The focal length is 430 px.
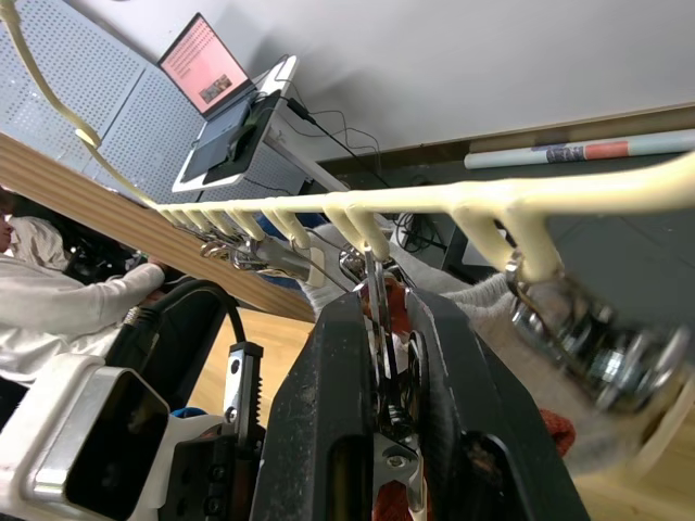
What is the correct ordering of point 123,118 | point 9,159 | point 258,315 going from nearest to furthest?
point 9,159
point 258,315
point 123,118

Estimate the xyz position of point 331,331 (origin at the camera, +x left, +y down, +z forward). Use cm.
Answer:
(0.3, 1.3, 7.5)

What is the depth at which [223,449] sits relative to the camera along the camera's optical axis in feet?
0.52

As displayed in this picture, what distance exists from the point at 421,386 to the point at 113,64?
5.780 feet

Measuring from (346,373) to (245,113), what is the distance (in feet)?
3.92

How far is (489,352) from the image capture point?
0.232ft

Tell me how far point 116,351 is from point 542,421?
149mm

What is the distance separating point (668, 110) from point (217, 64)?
1120mm

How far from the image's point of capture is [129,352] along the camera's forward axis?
0.16 meters

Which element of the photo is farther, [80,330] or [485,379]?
[80,330]

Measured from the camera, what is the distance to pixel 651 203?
0.07 m

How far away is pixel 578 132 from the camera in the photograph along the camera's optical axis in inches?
41.84

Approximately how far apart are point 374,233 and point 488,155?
4.039 ft

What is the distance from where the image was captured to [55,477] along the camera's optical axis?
0.11 meters

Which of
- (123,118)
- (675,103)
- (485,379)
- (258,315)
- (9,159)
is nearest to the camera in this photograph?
(485,379)

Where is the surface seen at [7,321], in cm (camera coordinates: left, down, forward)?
(82.4, 15.4, 101.5)

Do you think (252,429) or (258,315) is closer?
(252,429)

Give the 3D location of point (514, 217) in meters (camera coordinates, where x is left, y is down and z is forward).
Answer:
(-0.029, -0.007, 0.075)

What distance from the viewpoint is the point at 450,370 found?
6.6 centimetres

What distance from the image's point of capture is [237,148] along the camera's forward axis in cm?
107.7

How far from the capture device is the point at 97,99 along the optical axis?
4.820ft

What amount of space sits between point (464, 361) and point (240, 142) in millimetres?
1100

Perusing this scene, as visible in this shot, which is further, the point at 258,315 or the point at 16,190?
the point at 258,315
